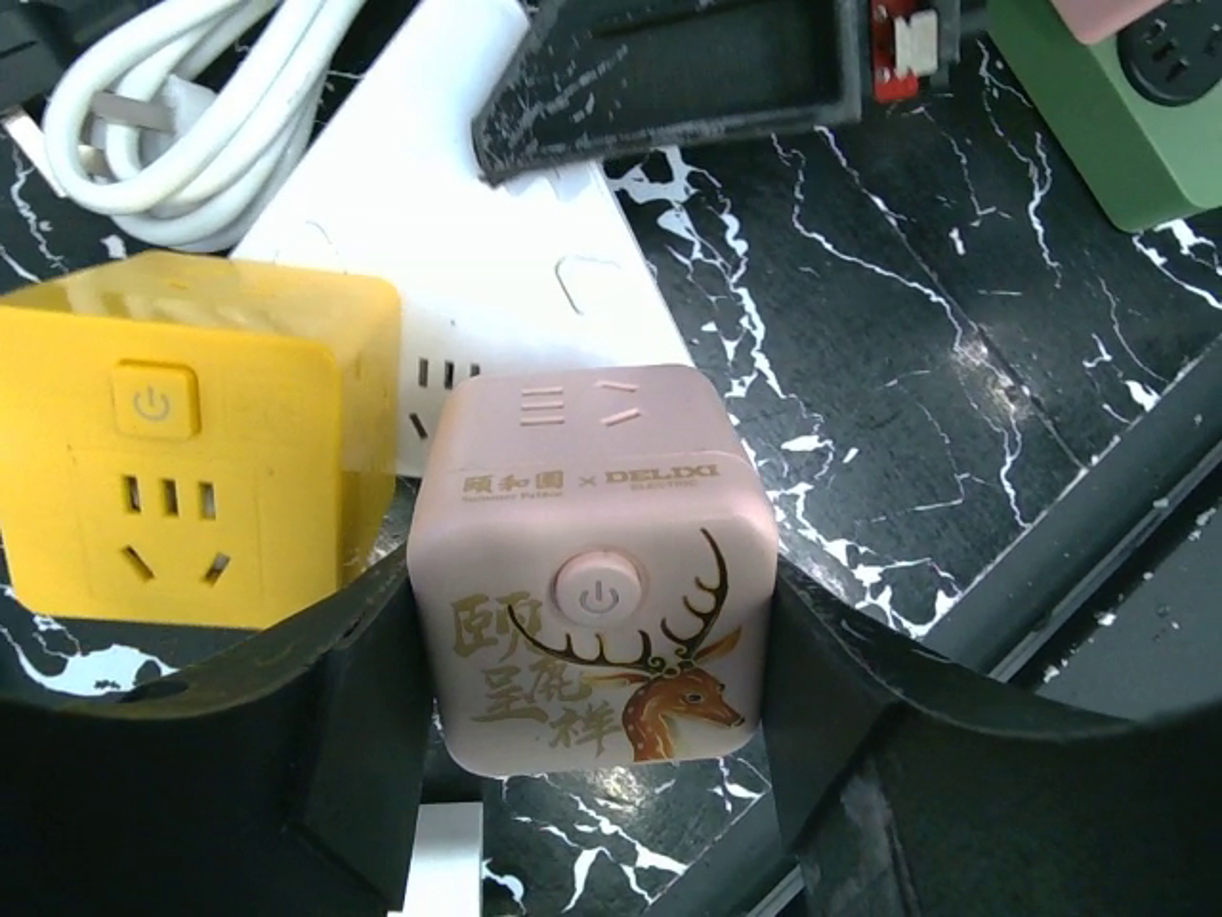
the pink cube adapter seen at (594, 575) width	55 mm.
dist the pink cube adapter seen at (594, 575) to the yellow cube socket seen at (182, 449)	77 mm.
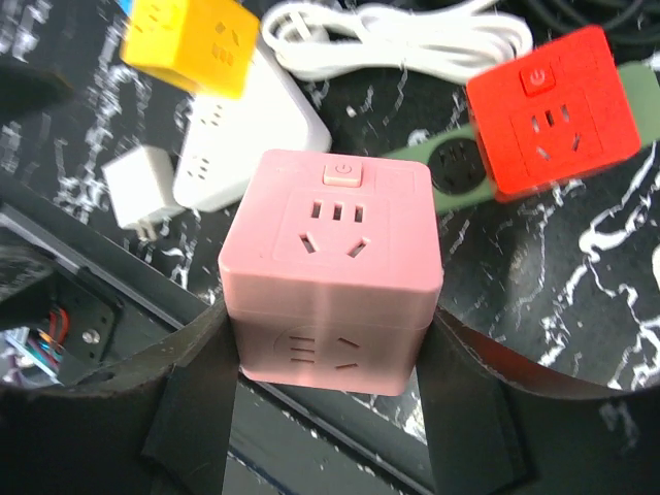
the pink cube plug seen at (335, 258) width	57 mm.
dist the pink cube plug seen at (335, 258) to the white block strip seen at (248, 134)	214 mm.
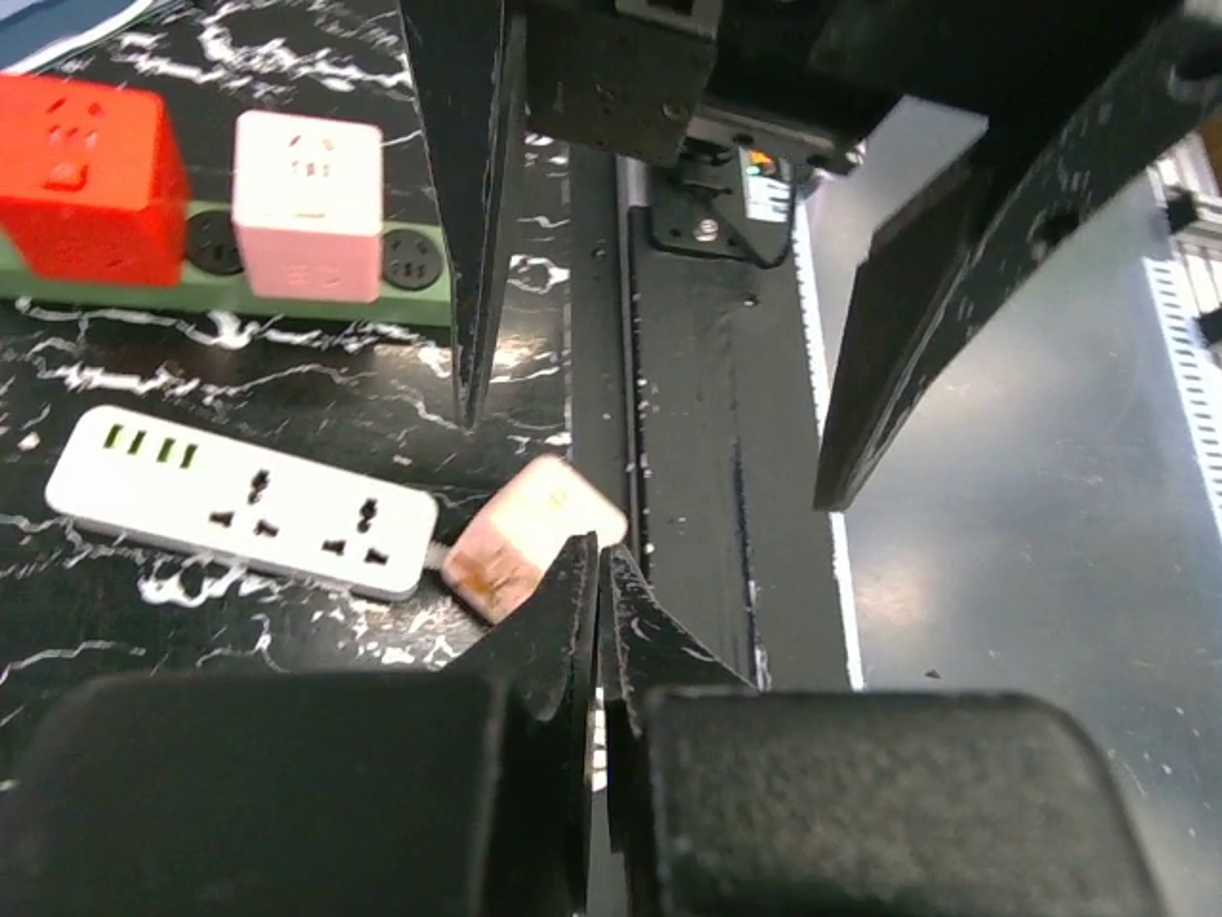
the white strip seen at (241, 522) width	52 mm.
dist the pink-white cube seen at (306, 184) to the green strip seen at (325, 306)	78 mm.
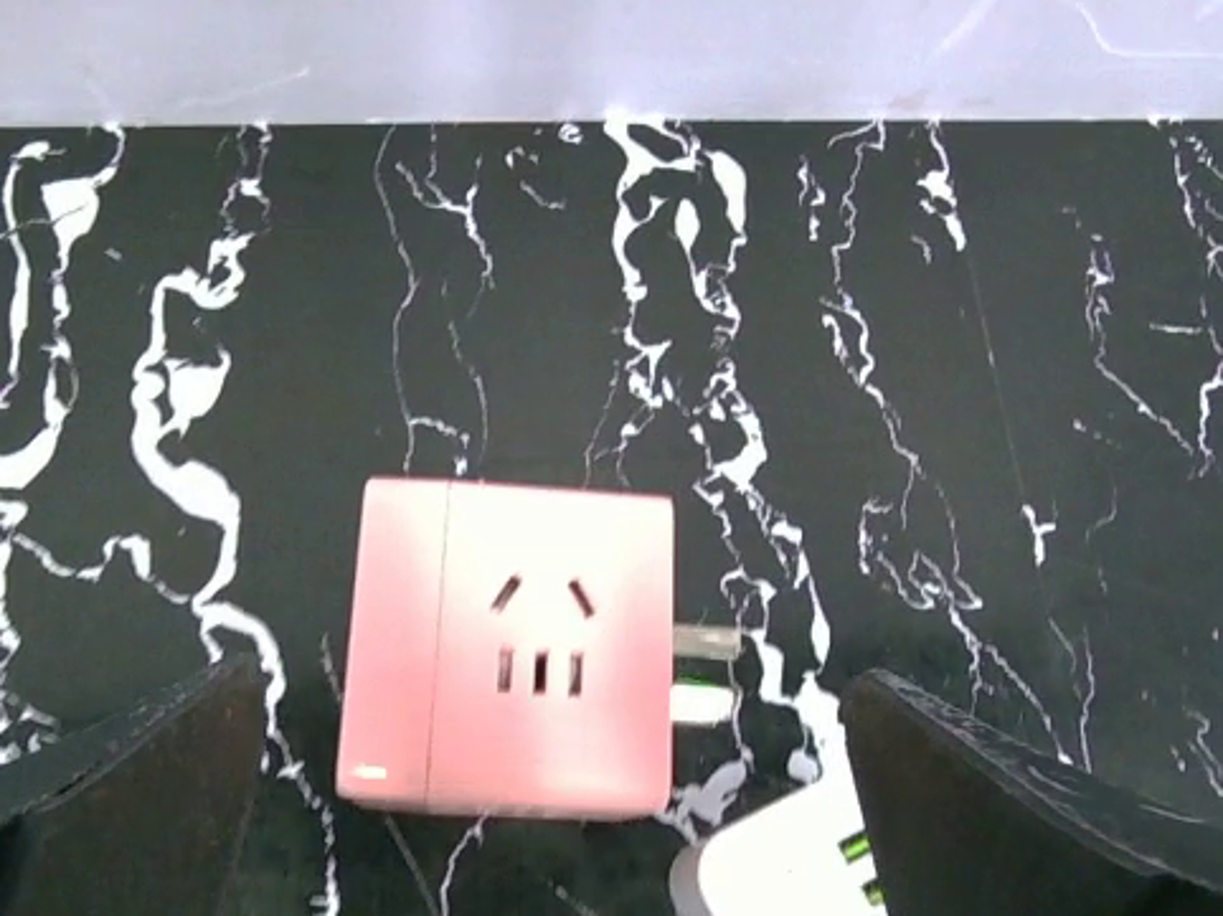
the pink plug cube seen at (506, 643) width	58 mm.
dist the pink plug cube seen at (506, 643) to the metal prongs seen at (699, 706)	46 mm.
